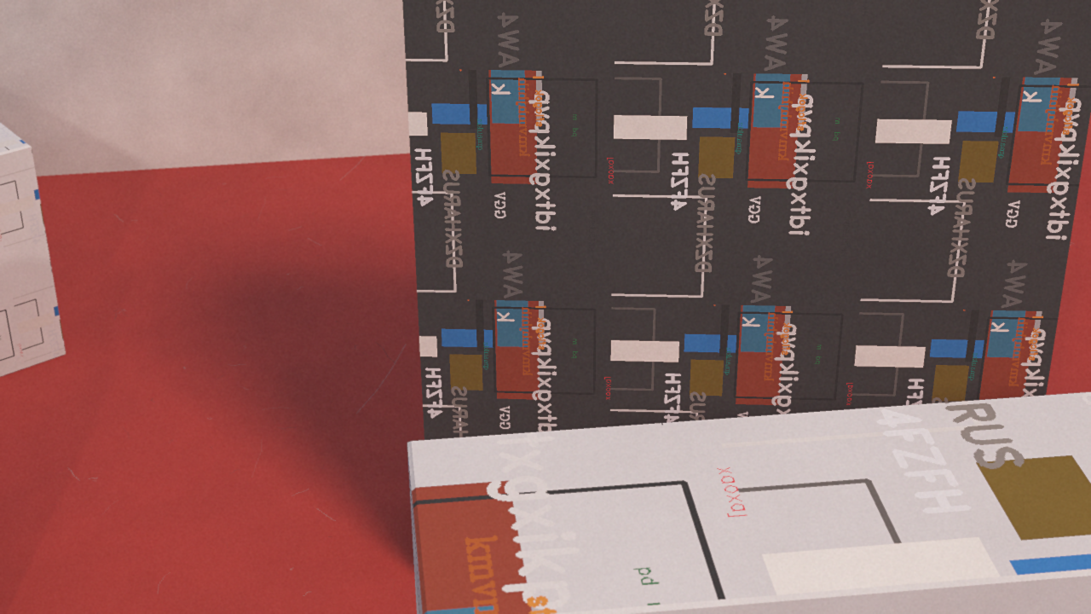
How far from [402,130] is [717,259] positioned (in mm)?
421

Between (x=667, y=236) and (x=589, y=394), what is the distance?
6.4cm

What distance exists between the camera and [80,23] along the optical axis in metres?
0.893

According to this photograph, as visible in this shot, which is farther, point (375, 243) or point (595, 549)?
point (375, 243)

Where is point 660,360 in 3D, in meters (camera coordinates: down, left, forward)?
(0.017, -0.038, 0.573)

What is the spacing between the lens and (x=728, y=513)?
0.324 m

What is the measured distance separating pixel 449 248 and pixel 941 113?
0.518 ft

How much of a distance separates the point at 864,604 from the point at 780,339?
0.265 meters

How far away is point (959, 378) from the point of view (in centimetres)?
57.0

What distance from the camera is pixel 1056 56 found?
514 millimetres

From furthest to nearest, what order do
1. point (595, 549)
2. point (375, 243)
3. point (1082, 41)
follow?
point (375, 243) > point (1082, 41) > point (595, 549)

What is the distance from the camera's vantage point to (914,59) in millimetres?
517

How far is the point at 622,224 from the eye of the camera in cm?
54.9

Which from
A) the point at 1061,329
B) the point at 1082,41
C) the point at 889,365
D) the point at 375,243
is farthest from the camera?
the point at 375,243

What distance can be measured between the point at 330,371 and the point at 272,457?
67 mm

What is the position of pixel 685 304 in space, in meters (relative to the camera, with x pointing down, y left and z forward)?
(-0.001, -0.045, 0.562)

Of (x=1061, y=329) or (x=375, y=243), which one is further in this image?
(x=375, y=243)

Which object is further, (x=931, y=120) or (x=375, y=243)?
(x=375, y=243)

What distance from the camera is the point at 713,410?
58.1 cm

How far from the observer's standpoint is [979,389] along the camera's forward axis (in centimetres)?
57.2

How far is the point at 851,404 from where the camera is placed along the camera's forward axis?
0.577 metres

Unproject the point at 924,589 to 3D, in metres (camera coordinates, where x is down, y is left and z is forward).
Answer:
(0.049, -0.066, 0.305)

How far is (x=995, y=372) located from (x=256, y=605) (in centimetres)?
26.7
